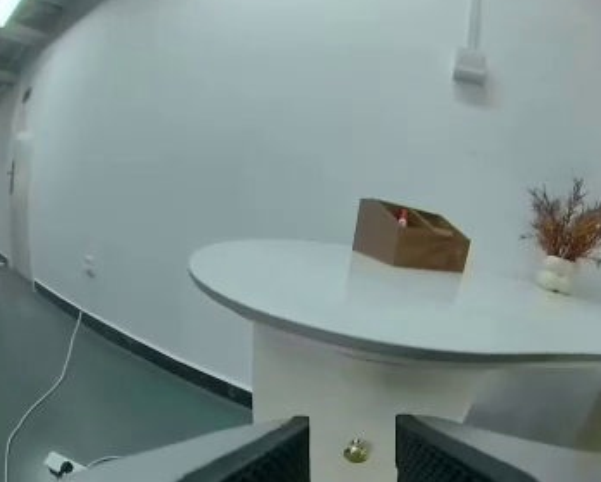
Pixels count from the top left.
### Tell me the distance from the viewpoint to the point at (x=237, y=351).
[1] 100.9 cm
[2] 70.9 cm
[1]

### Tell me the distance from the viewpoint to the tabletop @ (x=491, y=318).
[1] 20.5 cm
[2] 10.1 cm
[1]

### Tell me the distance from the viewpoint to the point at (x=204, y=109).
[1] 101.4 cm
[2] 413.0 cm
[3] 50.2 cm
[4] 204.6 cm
[1]

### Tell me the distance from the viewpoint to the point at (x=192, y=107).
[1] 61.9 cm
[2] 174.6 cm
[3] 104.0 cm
[3]

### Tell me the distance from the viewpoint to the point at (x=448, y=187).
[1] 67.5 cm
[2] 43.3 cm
[1]

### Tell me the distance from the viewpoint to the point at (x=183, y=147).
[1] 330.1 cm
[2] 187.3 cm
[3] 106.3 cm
[3]

